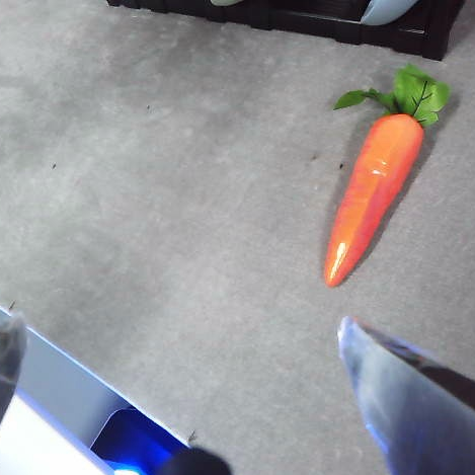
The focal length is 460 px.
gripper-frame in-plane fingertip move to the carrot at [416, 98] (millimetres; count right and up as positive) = 177, 47
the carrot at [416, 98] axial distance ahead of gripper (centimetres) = 25.3
